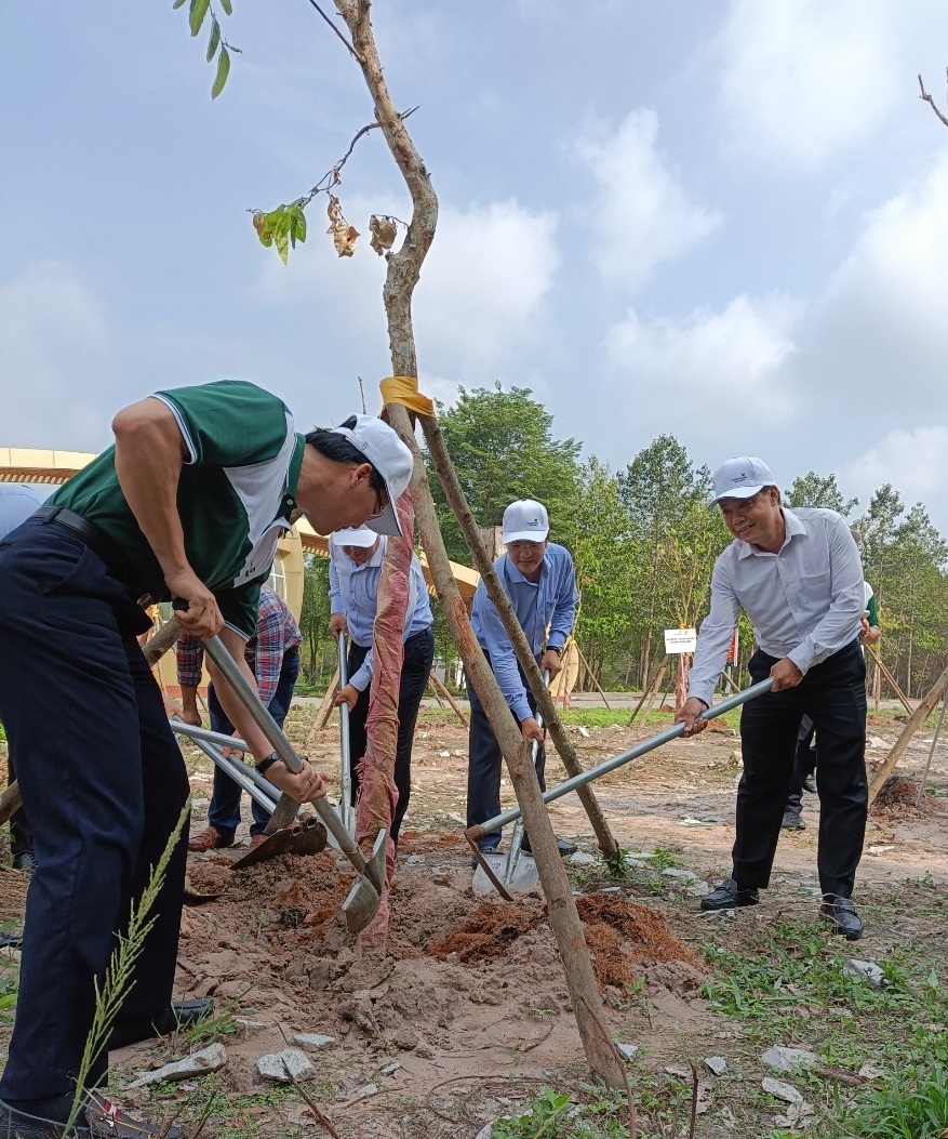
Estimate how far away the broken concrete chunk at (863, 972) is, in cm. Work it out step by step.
Edge pixels: (843, 963), (884, 978)
Physical size ≈ 15.6 cm
Apparent size = sqrt((884 - 843)^2 + (978 - 963)^2) = 44 px
Focal length ≈ 940 px
Distance = focal length * physical size / apparent size = 940 * 15.6 / 44 = 333.3 cm
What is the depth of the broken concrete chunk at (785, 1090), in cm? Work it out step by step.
Edge pixels: (761, 1082), (803, 1101)
Physical size ≈ 12.3 cm
Apparent size = sqrt((803 - 761)^2 + (1101 - 1082)^2) = 46 px
Distance = focal length * physical size / apparent size = 940 * 12.3 / 46 = 251.3 cm
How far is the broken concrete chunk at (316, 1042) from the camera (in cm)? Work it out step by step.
Edge pixels: (292, 1040), (335, 1044)
Physical size ≈ 12.7 cm
Apparent size = sqrt((335 - 292)^2 + (1044 - 1040)^2) = 43 px
Distance = focal length * physical size / apparent size = 940 * 12.7 / 43 = 277.6 cm
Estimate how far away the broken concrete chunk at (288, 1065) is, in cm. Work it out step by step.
Edge pixels: (259, 1075), (309, 1061)
Physical size ≈ 14.0 cm
Apparent size = sqrt((309 - 259)^2 + (1075 - 1061)^2) = 52 px
Distance = focal length * physical size / apparent size = 940 * 14.0 / 52 = 253.1 cm
